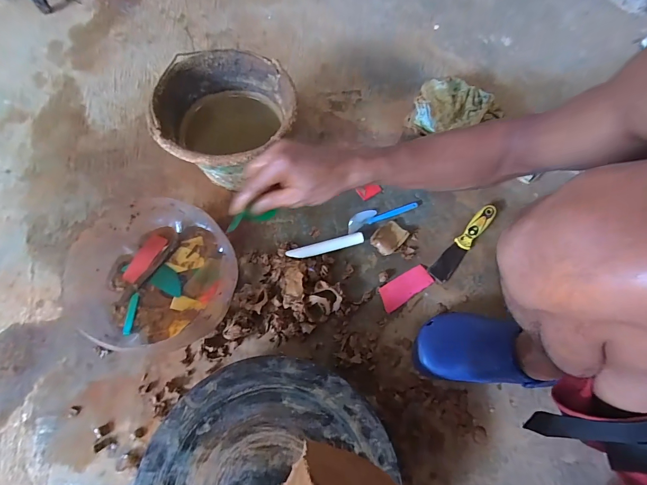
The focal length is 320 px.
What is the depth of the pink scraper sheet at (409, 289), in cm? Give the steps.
Opposite edges: (382, 302), (427, 270)
Actual span across the view ≈ 10.4 cm
Span in pixels = sqrt((427 - 382)^2 + (302 - 270)^2) = 55 px
Depth = focal length * actual span / span in pixels = 320 * 10.4 / 55 = 60.5 cm
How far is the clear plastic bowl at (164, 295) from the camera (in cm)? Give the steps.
Opposite edges: (62, 274), (238, 274)
Actual span across the view ≈ 31.0 cm
Span in pixels = 238 - 62 = 176 px
Depth = focal length * actual span / span in pixels = 320 * 31.0 / 176 = 56.4 cm
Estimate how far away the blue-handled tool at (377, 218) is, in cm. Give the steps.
Opposite edges: (348, 229), (420, 201)
Actual span across the view ≈ 16.1 cm
Span in pixels = sqrt((420 - 348)^2 + (229 - 201)^2) = 77 px
Depth = focal length * actual span / span in pixels = 320 * 16.1 / 77 = 66.9 cm
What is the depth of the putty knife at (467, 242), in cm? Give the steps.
Opposite edges: (497, 206), (434, 279)
Actual span across the view ≈ 19.0 cm
Span in pixels = sqrt((497 - 434)^2 + (279 - 206)^2) = 96 px
Depth = focal length * actual span / span in pixels = 320 * 19.0 / 96 = 63.3 cm
